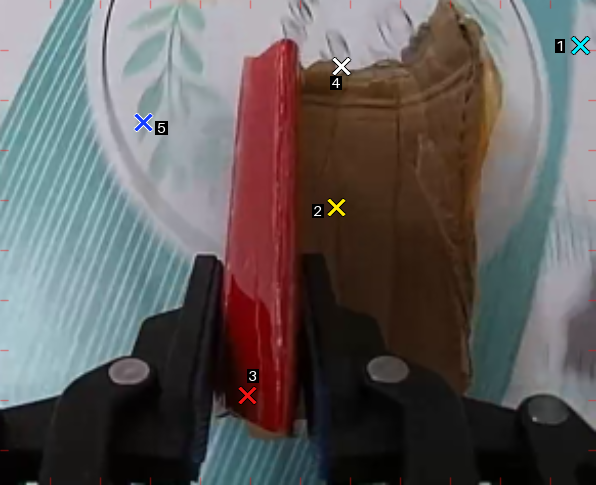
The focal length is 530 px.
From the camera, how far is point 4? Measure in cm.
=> 19.5
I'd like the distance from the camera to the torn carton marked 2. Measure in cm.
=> 13.5
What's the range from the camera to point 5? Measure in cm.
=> 17.9
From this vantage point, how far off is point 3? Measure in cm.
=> 9.3
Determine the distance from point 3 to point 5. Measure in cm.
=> 12.0
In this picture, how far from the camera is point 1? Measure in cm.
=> 22.6
